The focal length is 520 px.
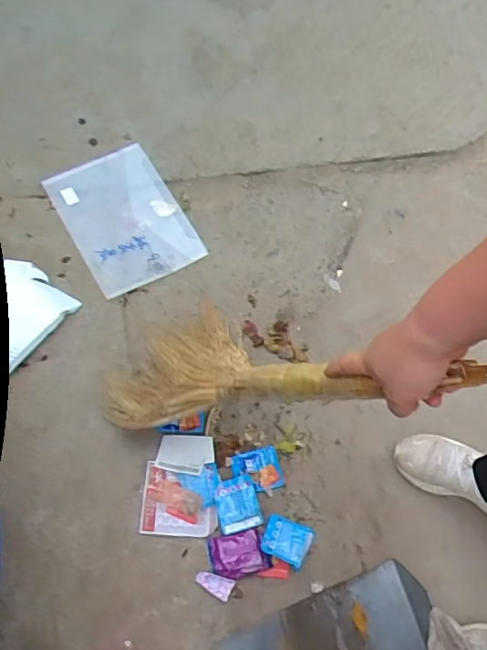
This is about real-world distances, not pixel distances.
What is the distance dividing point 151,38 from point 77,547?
1.213 m

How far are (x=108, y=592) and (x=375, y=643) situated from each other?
0.429 metres

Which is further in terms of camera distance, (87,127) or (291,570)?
(87,127)

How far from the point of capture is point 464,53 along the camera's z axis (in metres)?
1.369

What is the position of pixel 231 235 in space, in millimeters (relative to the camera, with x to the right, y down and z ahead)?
(-27, -195, 1137)

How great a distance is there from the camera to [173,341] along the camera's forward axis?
39.69 inches

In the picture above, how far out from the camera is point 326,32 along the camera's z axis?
1.353m

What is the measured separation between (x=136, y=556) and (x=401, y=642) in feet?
1.454

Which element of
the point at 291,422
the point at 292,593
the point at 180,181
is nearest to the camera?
the point at 292,593

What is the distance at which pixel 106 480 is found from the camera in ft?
2.878

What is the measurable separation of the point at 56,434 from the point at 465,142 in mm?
1128

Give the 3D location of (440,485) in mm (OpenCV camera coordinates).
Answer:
(339, 276, 892)

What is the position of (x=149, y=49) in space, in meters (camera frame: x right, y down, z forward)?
(-0.242, -0.704, 1.325)

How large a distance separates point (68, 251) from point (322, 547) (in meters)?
0.764

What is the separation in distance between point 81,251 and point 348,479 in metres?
0.705

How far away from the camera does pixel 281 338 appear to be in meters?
1.011

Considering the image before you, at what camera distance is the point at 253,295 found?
106.0 cm

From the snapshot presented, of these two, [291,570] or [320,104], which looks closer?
[291,570]

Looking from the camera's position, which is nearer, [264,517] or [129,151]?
[264,517]

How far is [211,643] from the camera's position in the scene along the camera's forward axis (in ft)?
2.632

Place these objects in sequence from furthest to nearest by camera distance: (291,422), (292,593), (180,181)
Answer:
1. (180,181)
2. (291,422)
3. (292,593)

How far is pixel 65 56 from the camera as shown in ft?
4.199

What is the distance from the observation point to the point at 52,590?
791mm
